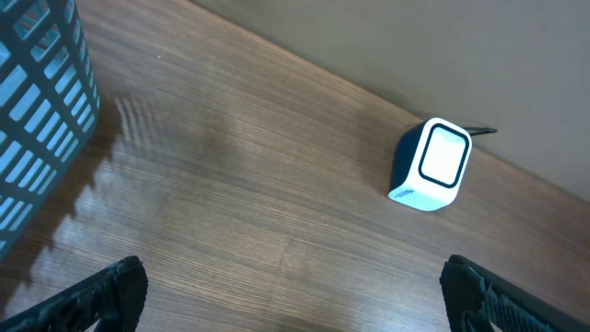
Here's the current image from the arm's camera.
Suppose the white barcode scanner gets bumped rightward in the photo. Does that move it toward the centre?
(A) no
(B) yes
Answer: (A)
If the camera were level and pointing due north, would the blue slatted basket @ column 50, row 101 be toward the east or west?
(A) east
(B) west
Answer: (B)
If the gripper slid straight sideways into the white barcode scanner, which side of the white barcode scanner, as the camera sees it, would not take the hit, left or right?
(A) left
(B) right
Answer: (B)
